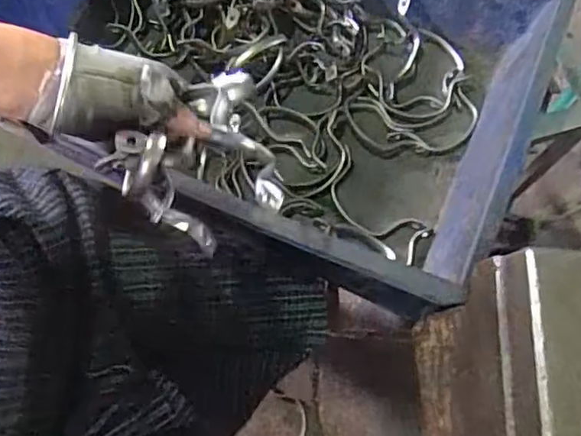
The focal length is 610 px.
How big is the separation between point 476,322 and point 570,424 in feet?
0.330

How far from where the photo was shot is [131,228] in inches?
20.94

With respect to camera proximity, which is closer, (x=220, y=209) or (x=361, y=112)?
(x=220, y=209)

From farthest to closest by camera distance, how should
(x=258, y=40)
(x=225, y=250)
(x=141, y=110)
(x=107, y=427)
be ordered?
(x=258, y=40) > (x=225, y=250) > (x=107, y=427) > (x=141, y=110)

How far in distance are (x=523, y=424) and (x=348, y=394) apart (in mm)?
740

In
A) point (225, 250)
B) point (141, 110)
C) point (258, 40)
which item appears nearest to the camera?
point (141, 110)

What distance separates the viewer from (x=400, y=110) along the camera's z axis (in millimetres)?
699

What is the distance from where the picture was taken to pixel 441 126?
694 mm

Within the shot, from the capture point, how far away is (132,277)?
1.688ft

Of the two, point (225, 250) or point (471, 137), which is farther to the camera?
point (471, 137)

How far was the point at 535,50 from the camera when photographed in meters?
0.601

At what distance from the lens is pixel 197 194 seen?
1.656 ft

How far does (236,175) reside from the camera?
26.59 inches

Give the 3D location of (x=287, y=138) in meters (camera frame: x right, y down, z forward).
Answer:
(-0.004, -0.089, 0.672)

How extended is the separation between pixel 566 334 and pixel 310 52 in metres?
0.431

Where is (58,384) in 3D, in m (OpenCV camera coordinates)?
(-0.172, 0.122, 0.451)

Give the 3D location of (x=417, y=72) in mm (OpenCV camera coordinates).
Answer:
(149, -173, 712)

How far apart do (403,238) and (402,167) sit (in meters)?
0.080

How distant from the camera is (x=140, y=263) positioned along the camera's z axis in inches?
20.65

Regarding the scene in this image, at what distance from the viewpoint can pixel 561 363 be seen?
36.5cm

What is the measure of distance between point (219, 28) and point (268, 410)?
2.232 feet

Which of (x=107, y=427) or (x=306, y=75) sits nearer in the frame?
(x=107, y=427)

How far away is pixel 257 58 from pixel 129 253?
278 millimetres
